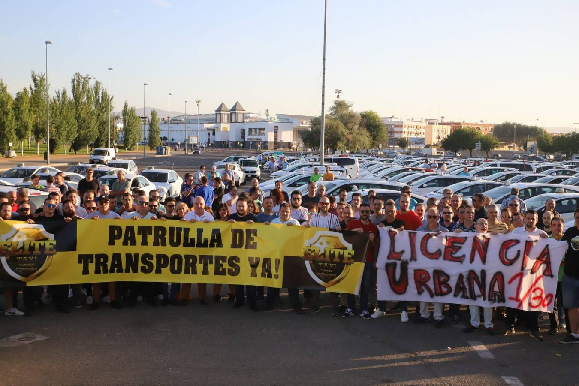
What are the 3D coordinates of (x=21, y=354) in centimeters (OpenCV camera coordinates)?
(-319, 192, 673)

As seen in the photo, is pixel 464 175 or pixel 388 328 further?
pixel 464 175

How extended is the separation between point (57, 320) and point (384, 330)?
15.3 feet

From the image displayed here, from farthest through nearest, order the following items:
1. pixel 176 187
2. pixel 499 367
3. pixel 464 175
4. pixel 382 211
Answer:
pixel 464 175
pixel 176 187
pixel 382 211
pixel 499 367

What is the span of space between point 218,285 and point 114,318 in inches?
67.6

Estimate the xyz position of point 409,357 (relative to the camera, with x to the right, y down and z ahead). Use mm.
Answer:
(1487, 2028, 6984)

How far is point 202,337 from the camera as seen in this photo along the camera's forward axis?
24.5ft

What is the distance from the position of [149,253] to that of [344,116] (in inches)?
2565

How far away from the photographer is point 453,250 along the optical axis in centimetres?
830

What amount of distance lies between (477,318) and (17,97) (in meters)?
67.2

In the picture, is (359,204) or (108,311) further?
(359,204)

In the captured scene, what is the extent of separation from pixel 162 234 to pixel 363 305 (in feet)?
10.8

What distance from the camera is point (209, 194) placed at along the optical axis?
1452 centimetres

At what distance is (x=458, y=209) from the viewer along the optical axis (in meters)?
10.0

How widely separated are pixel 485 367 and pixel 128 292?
557 centimetres

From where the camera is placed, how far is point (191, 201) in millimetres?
14016

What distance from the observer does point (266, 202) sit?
30.3ft

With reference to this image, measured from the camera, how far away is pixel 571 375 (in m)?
6.52

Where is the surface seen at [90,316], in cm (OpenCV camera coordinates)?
(-291, 181, 826)

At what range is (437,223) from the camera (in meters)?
8.48

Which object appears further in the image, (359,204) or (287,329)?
(359,204)

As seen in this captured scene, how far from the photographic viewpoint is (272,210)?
1008 cm

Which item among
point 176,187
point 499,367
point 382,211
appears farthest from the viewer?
point 176,187
